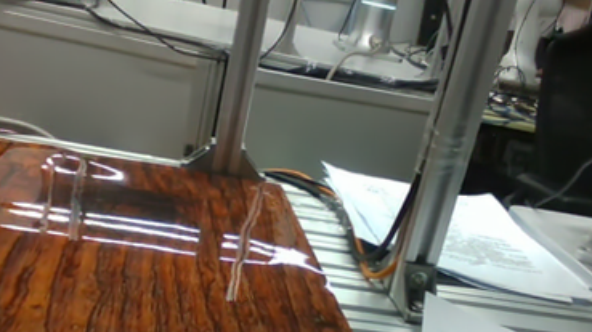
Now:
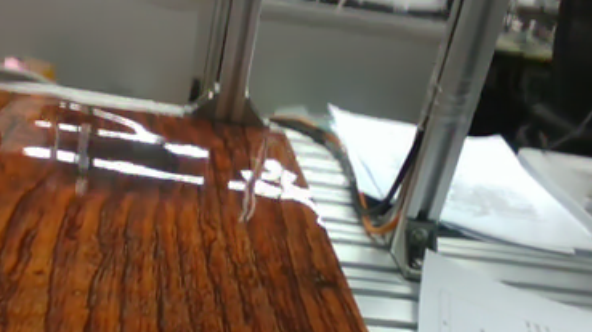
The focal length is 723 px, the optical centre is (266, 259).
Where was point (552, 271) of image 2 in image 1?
[551, 318]
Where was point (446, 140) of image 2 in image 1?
[443, 184]
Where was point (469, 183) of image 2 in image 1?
[463, 235]
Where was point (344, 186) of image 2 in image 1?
[340, 235]
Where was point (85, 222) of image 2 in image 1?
[83, 261]
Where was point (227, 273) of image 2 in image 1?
[226, 312]
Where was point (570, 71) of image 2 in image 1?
[553, 142]
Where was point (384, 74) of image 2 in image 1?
[372, 144]
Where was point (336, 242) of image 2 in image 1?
[334, 286]
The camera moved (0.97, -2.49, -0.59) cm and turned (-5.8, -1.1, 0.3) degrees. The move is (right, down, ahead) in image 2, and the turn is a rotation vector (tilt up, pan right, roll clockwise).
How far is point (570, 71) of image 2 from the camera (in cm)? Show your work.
Match in image 1: (553, 142)
Lens distortion: small
Without the rotation = (553, 142) rotated by (5.8, 1.1, -0.3) degrees = (575, 63)
Shift in y = 63 - 71 = -8 px, too small to triangulate
Estimated depth ≈ 204.3 cm
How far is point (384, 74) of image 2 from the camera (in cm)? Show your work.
Match in image 1: (372, 144)
Lens distortion: small
Without the rotation = (372, 144) rotated by (5.8, 1.1, -0.3) degrees = (388, 66)
Shift in y = 66 - 74 = -8 px, too small to triangulate
Estimated depth ≈ 216.1 cm
